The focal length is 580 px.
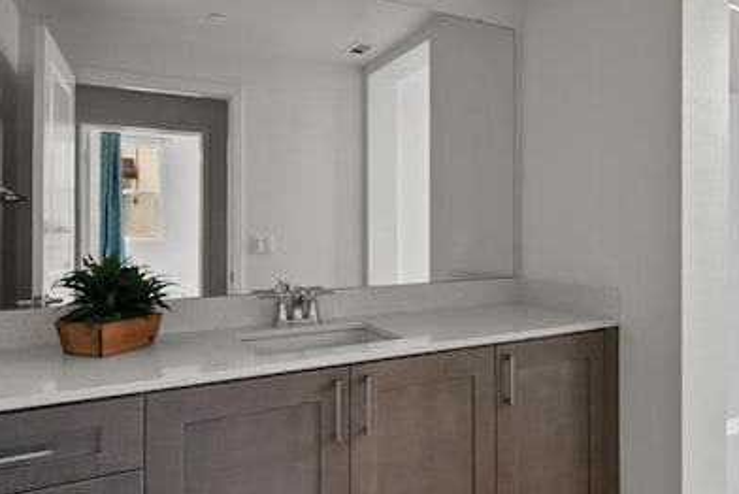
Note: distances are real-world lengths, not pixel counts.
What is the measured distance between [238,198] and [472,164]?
943 millimetres

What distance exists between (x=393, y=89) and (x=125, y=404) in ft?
4.79

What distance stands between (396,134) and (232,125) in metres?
0.61

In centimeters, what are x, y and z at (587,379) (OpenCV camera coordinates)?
(72, 44, 184)

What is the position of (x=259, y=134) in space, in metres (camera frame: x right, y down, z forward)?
(-0.36, -0.38, 2.05)

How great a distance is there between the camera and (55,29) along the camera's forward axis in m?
1.79

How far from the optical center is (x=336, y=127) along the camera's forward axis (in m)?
2.17

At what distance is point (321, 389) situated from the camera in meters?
1.48

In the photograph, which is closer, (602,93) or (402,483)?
(402,483)

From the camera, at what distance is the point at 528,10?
234 centimetres

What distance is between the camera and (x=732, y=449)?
1.86 meters

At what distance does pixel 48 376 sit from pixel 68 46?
3.18 feet

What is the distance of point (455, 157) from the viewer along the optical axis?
7.72 feet

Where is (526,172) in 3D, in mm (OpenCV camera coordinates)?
(663, -312, 2350)

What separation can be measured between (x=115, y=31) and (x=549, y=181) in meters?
1.55

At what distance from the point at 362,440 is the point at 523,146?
4.64ft

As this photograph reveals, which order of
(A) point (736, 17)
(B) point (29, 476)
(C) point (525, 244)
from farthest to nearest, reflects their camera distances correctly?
(A) point (736, 17) → (C) point (525, 244) → (B) point (29, 476)

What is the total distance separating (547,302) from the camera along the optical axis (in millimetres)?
2224

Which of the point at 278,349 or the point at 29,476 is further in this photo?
the point at 278,349

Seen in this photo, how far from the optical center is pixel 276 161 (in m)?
2.08

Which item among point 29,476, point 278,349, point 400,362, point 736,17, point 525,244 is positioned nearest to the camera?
point 29,476

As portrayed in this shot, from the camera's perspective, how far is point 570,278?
211 cm
